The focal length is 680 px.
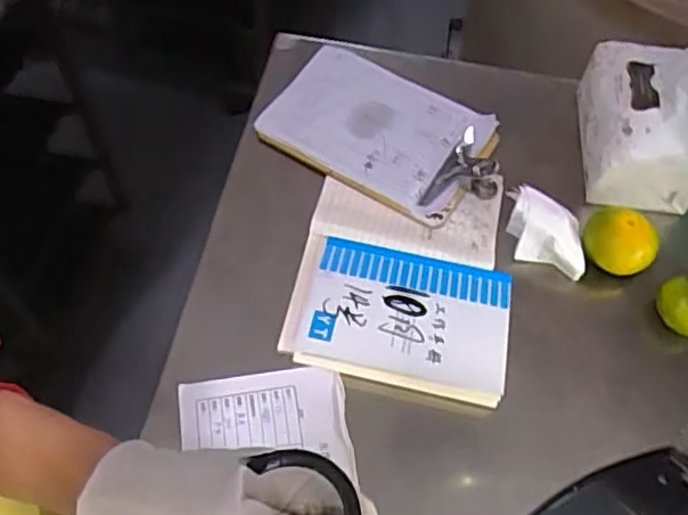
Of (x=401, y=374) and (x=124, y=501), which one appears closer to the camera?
(x=124, y=501)

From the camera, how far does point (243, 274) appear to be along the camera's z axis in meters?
0.622

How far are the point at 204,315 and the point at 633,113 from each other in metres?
0.429

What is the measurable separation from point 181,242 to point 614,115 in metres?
0.896

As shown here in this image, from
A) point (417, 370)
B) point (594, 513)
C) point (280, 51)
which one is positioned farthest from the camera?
point (280, 51)

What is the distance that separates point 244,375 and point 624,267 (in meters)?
0.343

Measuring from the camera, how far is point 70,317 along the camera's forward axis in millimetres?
1251

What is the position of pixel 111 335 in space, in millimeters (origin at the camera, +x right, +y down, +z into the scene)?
(-438, 147, 1284)

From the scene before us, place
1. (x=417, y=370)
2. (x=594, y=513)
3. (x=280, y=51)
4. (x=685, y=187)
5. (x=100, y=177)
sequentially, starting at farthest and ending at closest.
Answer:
(x=100, y=177), (x=280, y=51), (x=685, y=187), (x=417, y=370), (x=594, y=513)

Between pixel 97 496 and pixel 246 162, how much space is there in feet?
1.458

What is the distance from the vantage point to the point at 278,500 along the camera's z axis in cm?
26.0

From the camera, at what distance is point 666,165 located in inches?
24.14

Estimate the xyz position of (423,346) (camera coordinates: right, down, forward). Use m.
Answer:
(0.065, 0.073, 0.557)

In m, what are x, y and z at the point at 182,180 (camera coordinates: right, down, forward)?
(-0.304, -0.145, 1.288)

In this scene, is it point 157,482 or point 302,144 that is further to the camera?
point 302,144

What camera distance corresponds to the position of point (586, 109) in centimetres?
67.8

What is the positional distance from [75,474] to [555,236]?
454 millimetres

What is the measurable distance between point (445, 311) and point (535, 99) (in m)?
0.321

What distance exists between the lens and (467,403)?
22.02 inches

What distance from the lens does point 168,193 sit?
4.289ft

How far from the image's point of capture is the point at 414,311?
579 mm

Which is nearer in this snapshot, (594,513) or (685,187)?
(594,513)

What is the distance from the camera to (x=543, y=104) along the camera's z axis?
0.765 meters
